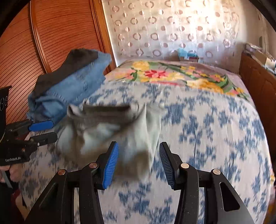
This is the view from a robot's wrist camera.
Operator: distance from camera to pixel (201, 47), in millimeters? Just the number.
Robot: 1363
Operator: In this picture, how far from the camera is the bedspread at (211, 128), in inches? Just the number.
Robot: 7.1
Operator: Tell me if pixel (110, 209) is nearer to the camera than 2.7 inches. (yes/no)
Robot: No.
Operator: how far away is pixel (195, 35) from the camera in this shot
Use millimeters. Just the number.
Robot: 1283
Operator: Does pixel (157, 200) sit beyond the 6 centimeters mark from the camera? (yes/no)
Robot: Yes.
